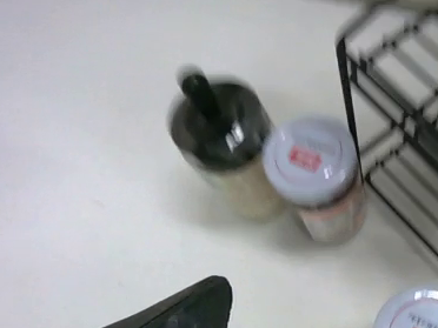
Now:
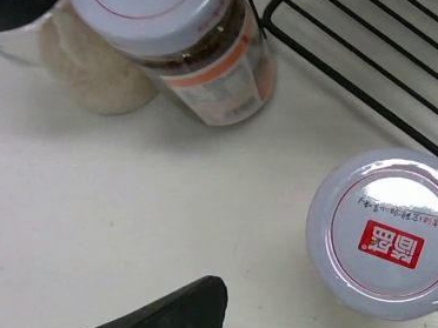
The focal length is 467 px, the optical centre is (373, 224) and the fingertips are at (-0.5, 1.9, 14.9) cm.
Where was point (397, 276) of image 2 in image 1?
out of view
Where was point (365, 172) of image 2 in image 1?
[416, 298]
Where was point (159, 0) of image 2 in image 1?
[312, 174]
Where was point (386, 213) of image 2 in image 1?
[424, 326]
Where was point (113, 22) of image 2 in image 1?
[283, 181]
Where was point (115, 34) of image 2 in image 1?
[283, 189]
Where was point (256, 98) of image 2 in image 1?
[350, 229]
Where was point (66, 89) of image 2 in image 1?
[230, 202]
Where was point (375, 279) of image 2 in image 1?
out of view
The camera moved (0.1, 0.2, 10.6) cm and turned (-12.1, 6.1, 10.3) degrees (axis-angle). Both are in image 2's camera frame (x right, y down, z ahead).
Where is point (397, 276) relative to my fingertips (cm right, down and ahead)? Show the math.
Match in image 1: out of view, so can't triangulate
Depth ≈ 15.7 cm
Right of the camera = (x - centre x) × depth / focal length = (397 - 373) × 15.7 / 467 = 0.8 cm
Down from the camera = (y - centre y) × depth / focal length = (276 - 224) × 15.7 / 467 = 1.7 cm
Offset = (right, down, depth) - fingertips = (0.8, 1.7, 15.7) - (-0.5, 1.9, 14.9) = (1.3, -0.2, 0.8) cm
Between the fingers? maybe
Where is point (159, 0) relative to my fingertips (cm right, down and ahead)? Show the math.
Match in image 1: (312, 174)
Lens distortion: small
Without the rotation = (312, 174) rotated by (12.1, -6.1, -10.3) degrees = (239, 86)
Disparity in y = 86 - 0 = 86 px
Pixels from centre = 86 - 224 = -138 px
Depth = (focal length × move down - pixels from centre × move ahead) / disparity = (467 × 0.2 - (-138) × 10.6) / 86 = (93.4 - (-1462.8)) / 86 = 1556.2 / 86 = 18.1 cm
Right of the camera ≈ -8.4 cm
Down from the camera ≈ -8.8 cm
Offset = (right, down, depth) - fingertips = (-8.4, -8.8, 18.1) - (-0.5, 1.9, 14.9) = (-7.9, -10.7, 3.2) cm
Between the fingers? no
